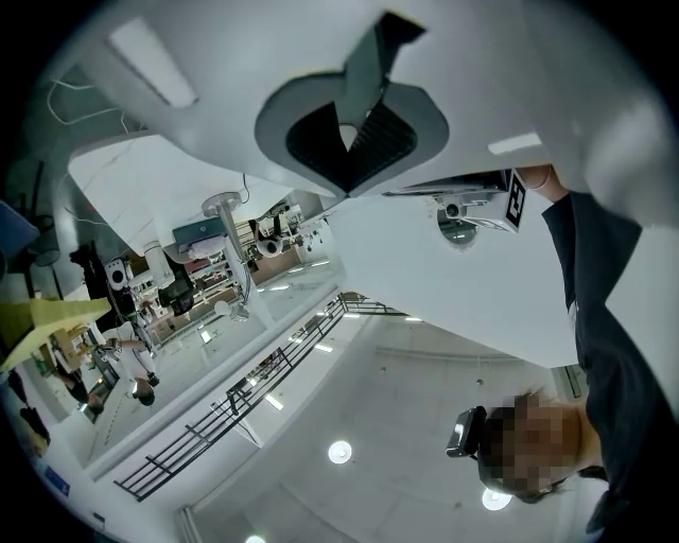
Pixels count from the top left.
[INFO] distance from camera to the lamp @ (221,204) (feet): 1.4
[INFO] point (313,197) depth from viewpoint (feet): 6.3
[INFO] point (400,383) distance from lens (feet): 14.6
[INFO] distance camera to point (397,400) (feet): 13.0
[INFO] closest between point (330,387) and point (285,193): point (285,193)
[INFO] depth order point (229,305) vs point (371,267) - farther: point (371,267)
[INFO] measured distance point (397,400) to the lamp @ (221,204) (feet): 18.7
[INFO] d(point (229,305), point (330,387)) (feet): 16.4
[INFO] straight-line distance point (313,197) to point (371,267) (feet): 4.2
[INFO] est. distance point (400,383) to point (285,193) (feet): 19.0
